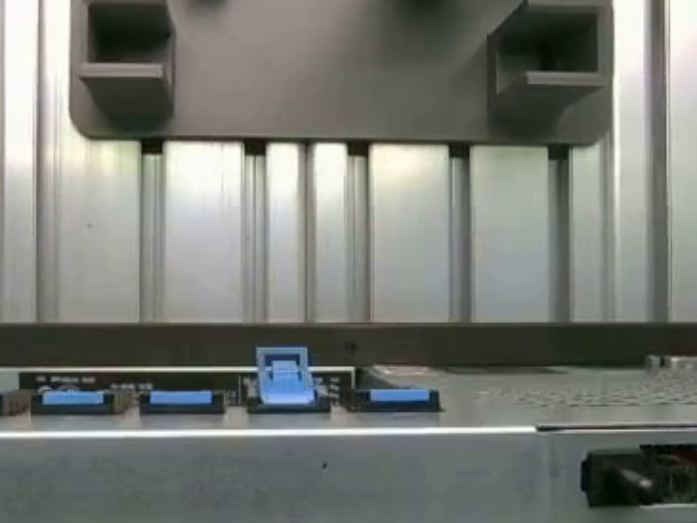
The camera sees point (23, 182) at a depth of 28 centimetres.
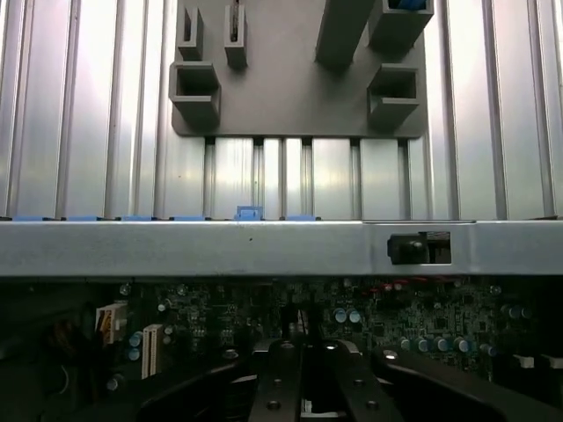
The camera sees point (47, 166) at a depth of 28 centimetres.
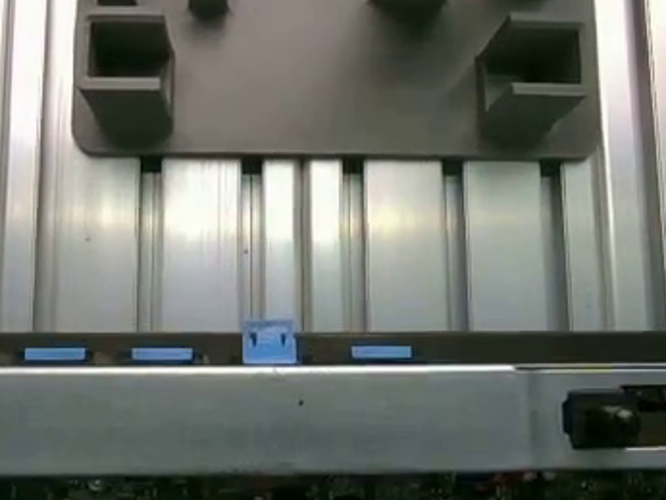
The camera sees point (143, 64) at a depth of 28 centimetres.
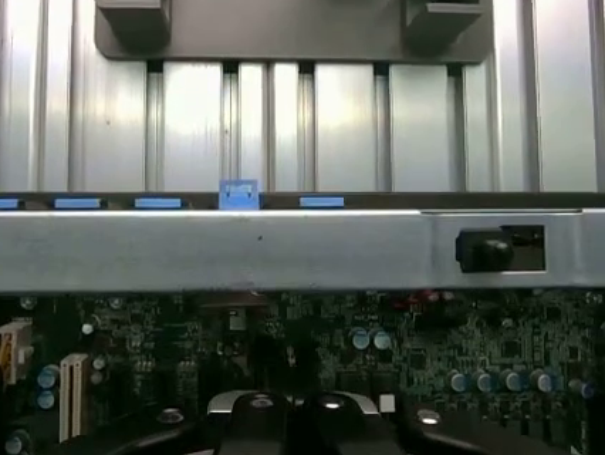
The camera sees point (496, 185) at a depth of 30 centimetres.
